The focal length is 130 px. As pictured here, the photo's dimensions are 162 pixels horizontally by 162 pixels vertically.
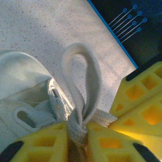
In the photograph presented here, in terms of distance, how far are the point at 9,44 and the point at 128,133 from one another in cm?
18.7

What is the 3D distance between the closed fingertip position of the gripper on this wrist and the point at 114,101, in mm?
33

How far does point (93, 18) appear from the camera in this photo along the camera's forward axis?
533 mm

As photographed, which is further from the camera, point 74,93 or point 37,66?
point 37,66

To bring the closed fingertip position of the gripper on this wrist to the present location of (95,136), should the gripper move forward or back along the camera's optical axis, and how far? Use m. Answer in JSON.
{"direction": "back", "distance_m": 0.023}

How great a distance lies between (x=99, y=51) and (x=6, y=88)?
336mm

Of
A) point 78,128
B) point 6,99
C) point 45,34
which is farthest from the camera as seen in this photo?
point 45,34

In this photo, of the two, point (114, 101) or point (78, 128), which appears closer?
point (78, 128)

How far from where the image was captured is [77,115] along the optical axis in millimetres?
81

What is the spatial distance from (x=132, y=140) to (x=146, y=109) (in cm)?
2.5

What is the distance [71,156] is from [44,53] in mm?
182

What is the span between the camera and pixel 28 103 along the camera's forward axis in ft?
0.348

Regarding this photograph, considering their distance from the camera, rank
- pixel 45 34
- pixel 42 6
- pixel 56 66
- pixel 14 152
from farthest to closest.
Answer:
pixel 42 6
pixel 45 34
pixel 56 66
pixel 14 152

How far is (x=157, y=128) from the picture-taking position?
0.074 meters

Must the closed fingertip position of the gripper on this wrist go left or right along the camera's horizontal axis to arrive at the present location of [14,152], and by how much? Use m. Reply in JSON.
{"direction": "left", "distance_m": 0.026}

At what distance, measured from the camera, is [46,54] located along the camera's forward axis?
0.749ft

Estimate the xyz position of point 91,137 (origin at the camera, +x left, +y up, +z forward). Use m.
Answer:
(-0.006, -0.030, 0.069)

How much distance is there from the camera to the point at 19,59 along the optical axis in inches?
4.69

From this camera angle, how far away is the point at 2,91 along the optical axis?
9.8 cm

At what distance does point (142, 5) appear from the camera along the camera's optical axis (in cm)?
57.7

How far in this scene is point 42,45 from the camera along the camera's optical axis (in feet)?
0.765

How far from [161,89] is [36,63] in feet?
0.367

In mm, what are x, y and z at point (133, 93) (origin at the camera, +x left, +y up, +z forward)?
(-39, -9, 98)

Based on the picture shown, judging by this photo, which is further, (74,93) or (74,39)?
(74,39)

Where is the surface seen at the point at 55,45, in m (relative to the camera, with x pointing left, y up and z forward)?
(0.050, 0.070, 0.260)

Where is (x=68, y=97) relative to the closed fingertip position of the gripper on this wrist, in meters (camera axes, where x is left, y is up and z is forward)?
(0.018, 0.007, 0.121)

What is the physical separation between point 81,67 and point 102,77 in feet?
0.241
